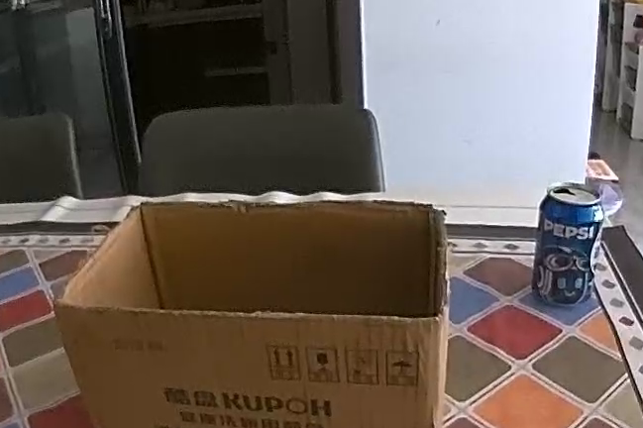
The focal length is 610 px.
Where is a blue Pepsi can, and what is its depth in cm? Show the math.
Pixel: (568, 212)
Edges: (563, 303), (575, 183)
Size in the image = sqrt((575 - 563)^2 + (303 - 183)^2) = 121 px
True size: about 11.5 cm
Depth = focal length * true size / size in the image = 610 * 11.5 / 121 = 58.0 cm
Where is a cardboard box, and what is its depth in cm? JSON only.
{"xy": [260, 346], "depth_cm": 32.2}
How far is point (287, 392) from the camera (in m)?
0.339
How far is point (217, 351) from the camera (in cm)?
32.8
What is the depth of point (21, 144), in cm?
97.0
